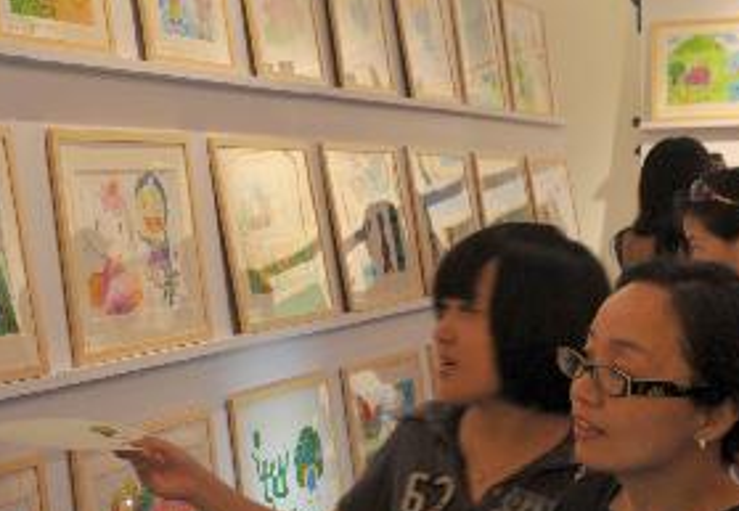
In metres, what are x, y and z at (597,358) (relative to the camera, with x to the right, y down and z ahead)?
(0.28, 0.13, 1.85)

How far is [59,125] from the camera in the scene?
8.05 ft

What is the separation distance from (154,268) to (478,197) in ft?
6.06

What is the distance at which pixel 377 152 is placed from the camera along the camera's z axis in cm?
372

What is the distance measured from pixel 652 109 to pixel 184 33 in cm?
374

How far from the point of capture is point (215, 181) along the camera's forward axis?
294 cm

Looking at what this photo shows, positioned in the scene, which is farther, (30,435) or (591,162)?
(591,162)

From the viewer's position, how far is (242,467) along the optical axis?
9.81 feet

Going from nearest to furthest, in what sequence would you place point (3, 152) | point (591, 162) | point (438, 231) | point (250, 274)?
point (3, 152)
point (250, 274)
point (438, 231)
point (591, 162)

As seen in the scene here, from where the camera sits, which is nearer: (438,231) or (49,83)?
(49,83)

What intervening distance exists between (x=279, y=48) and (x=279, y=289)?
1.76ft

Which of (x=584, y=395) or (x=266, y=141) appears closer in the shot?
(x=584, y=395)

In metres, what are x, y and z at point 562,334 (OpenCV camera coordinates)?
(0.28, 0.11, 2.15)

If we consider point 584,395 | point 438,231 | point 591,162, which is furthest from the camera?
point 591,162

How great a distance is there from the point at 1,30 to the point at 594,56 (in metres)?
4.47

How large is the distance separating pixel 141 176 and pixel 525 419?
0.93 metres

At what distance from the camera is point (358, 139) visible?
366 centimetres

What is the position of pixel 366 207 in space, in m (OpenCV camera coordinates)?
(-0.01, -0.12, 3.62)

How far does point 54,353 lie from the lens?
2416 millimetres

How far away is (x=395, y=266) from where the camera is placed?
12.5 feet

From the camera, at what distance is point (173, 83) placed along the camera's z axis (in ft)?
9.30

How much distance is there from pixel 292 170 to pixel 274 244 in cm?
20

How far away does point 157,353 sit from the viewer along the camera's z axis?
8.79ft
